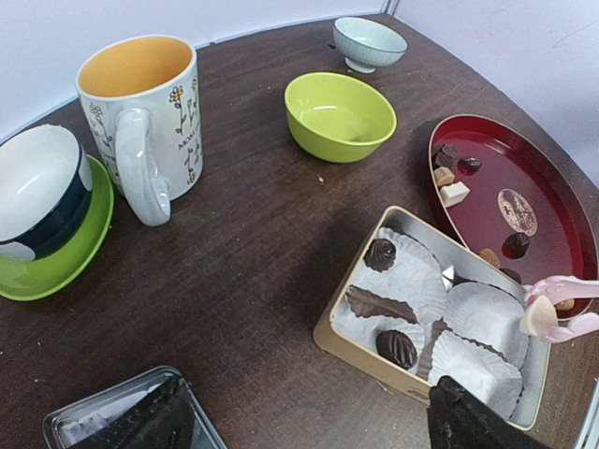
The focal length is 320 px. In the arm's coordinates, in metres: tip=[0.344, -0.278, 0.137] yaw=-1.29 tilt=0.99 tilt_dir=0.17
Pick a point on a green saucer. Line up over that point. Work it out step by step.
Green saucer: pixel (42, 281)
Going straight down, the gripper lands at: (278, 403)
Error right in the image ≈ -0.202 m
Error up in the image ≈ 0.062 m
Image right, in the arm's axes = (cos(yaw), sin(yaw)) = (cos(-1.29), sin(-1.29)) = (0.277, -0.961)
Image up, in the arm's axes = (-sin(yaw), cos(yaw)) = (0.961, 0.277)
Move = error right * image right + error up * image up = -0.202 * (0.277, -0.961) + 0.062 * (0.961, 0.277) = (0.004, 0.211) m
Target = tip + move = (0.344, -0.278) + (0.004, 0.211) = (0.348, -0.067) m
Distance to move = sqrt(0.004^2 + 0.211^2) = 0.211 m
Lined up before moving (within 0.02 m)? 0.211 >= 0.02, so no
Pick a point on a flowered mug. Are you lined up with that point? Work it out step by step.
Flowered mug: pixel (138, 84)
Going straight down, the gripper lands at: (278, 403)
Error right in the image ≈ -0.136 m
Error up in the image ≈ 0.205 m
Image right, in the arm's axes = (cos(yaw), sin(yaw)) = (cos(-1.29), sin(-1.29)) = (0.277, -0.961)
Image up, in the arm's axes = (-sin(yaw), cos(yaw)) = (0.961, 0.277)
Move = error right * image right + error up * image up = -0.136 * (0.277, -0.961) + 0.205 * (0.961, 0.277) = (0.159, 0.187) m
Target = tip + move = (0.344, -0.278) + (0.159, 0.187) = (0.503, -0.091) m
Distance to move = sqrt(0.159^2 + 0.187^2) = 0.245 m
Lined up (within 0.02 m)? 0.245 >= 0.02, so no
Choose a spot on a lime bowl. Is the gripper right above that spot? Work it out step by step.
Lime bowl: pixel (340, 119)
Going straight down, the gripper lands at: (278, 403)
Error right in the image ≈ 0.050 m
Error up in the image ≈ 0.282 m
Image right, in the arm's axes = (cos(yaw), sin(yaw)) = (cos(-1.29), sin(-1.29)) = (0.277, -0.961)
Image up, in the arm's axes = (-sin(yaw), cos(yaw)) = (0.961, 0.277)
Move = error right * image right + error up * image up = 0.050 * (0.277, -0.961) + 0.282 * (0.961, 0.277) = (0.285, 0.030) m
Target = tip + move = (0.344, -0.278) + (0.285, 0.030) = (0.629, -0.248) m
Distance to move = sqrt(0.285^2 + 0.030^2) = 0.287 m
Lined up (within 0.02 m)? 0.287 >= 0.02, so no
